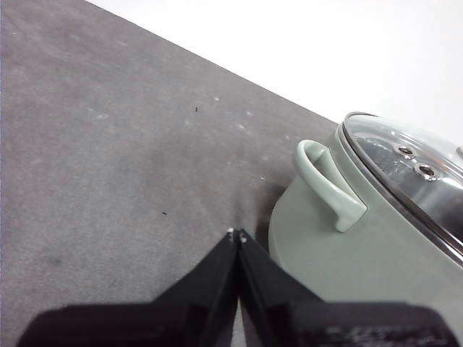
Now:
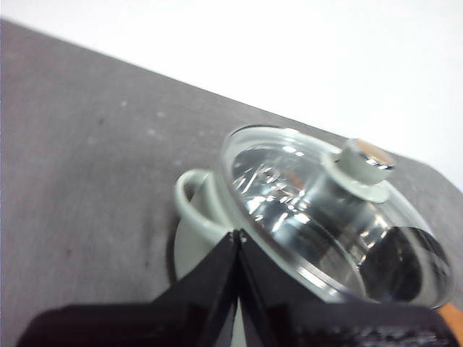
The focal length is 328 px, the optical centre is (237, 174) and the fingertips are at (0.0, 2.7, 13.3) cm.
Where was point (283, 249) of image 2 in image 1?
[434, 223]
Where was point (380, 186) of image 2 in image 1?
out of view
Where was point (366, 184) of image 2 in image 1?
out of view
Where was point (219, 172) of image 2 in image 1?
[339, 147]
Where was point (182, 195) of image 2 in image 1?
[306, 157]
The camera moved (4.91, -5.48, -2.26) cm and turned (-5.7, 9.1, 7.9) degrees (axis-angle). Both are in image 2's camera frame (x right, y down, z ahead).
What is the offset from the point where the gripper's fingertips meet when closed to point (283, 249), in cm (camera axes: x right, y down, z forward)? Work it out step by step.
Same point in image 1: (434, 223)
Lens distortion: small
Corrected for the turn = (434, 223) rotated by (5.7, -9.1, -7.9) degrees = (370, 166)
Disparity in x = 370 − 283 = 87 px
Pixels from centre = 370 − 237 = 133 px
Depth = (focal length × move right − pixels from centre × move ahead) ÷ disparity = (328 × 4.91 − 133 × (-2.26)) ÷ 87 = (1610.48 − (-300.58)) ÷ 87 = 1911.06 ÷ 87 = 22.0 cm
Right of the camera = (x − centre x) × depth ÷ focal length = (283 − 237) × 22.0 ÷ 328 = 3.1 cm
Down from the camera = (y − centre y) × depth ÷ focal length = (249 − 174) × 22.0 ÷ 328 = 5.0 cm
Offset = (right, down, depth) − fingertips = (3.1, 5.0, 22.0) − (0.0, 2.7, 13.3) = (3.1, 2.3, 8.7) cm
Would the fingertips close on that exact spot? no
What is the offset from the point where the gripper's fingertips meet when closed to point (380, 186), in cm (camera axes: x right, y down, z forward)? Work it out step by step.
Same point in image 1: out of view, so can't triangulate
Estimated depth ≈ 28.9 cm
Right of the camera = (x − centre x) × depth ÷ focal length = (380 − 237) × 28.9 ÷ 328 = 12.6 cm
Down from the camera = (y − centre y) × depth ÷ focal length = (186 − 174) × 28.9 ÷ 328 = 1.1 cm
Offset = (right, down, depth) − fingertips = (12.6, 1.1, 28.9) − (0.0, 2.7, 13.3) = (12.6, -1.6, 15.6) cm
Would the fingertips close on that exact spot? no
